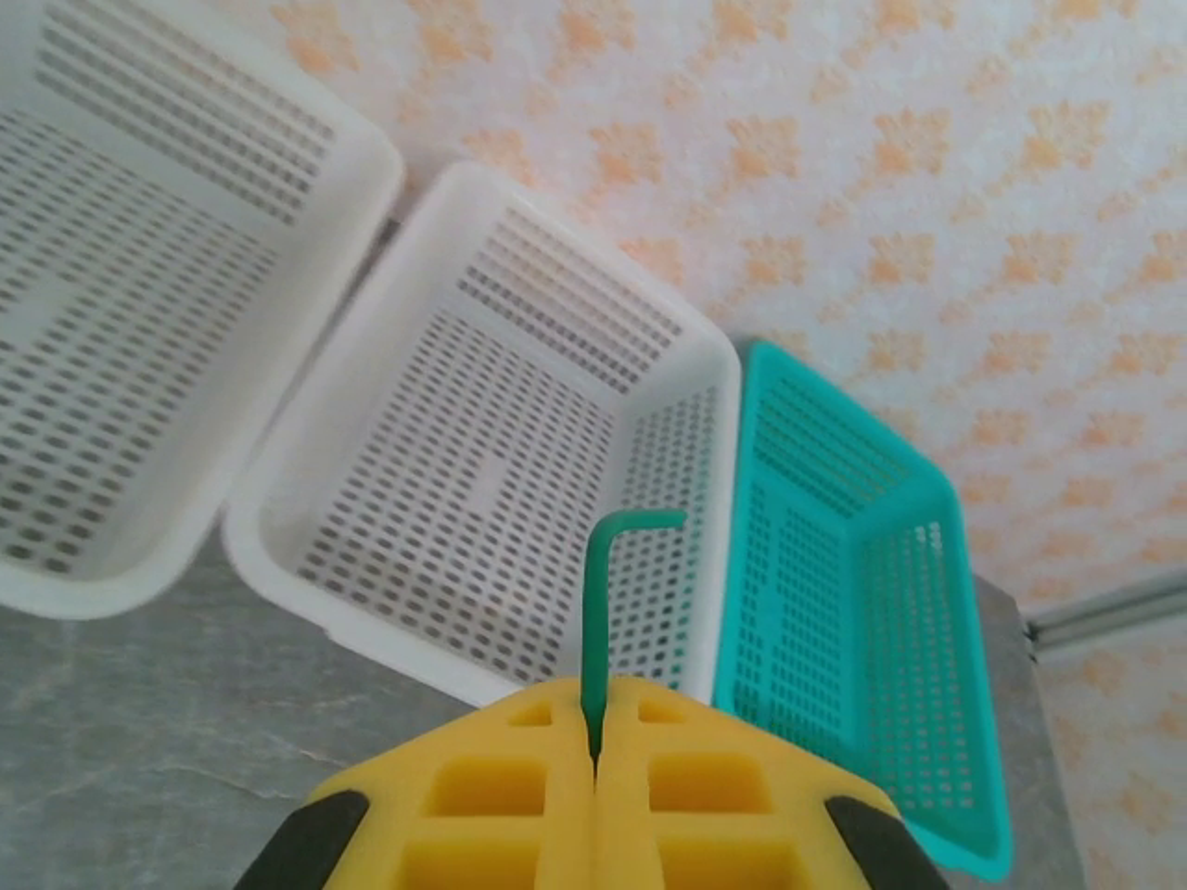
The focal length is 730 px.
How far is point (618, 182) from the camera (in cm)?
53.6
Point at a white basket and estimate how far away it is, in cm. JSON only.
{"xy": [512, 388], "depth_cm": 56.2}
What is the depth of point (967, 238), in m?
0.530
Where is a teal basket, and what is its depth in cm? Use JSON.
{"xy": [850, 631], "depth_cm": 65.5}
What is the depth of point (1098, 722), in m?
0.819
